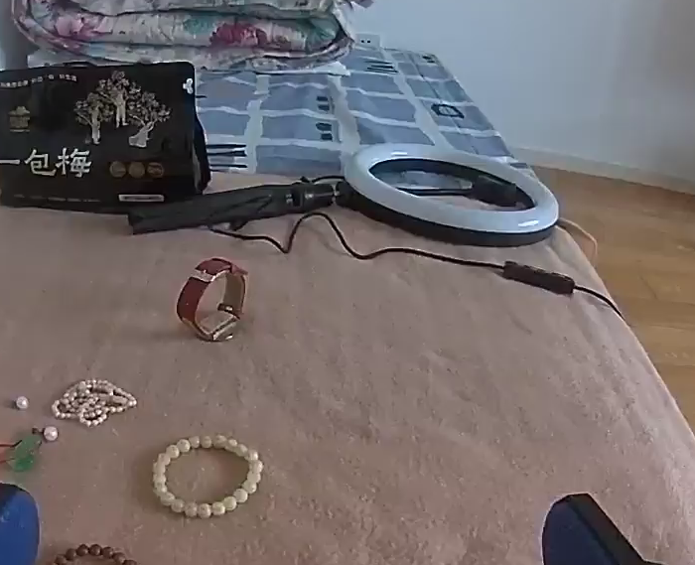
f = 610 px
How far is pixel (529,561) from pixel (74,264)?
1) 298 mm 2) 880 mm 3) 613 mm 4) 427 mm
4
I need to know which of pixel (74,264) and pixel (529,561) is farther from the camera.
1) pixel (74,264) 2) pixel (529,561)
1
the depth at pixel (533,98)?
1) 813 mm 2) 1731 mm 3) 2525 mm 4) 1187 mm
2
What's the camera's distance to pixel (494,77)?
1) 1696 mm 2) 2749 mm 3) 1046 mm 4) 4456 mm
1
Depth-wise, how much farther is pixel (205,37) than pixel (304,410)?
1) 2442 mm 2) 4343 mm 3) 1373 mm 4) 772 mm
4
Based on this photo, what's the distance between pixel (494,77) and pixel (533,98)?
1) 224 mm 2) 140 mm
2
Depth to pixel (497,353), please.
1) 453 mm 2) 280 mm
1
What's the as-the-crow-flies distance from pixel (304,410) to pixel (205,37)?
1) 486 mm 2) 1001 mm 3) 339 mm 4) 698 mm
2
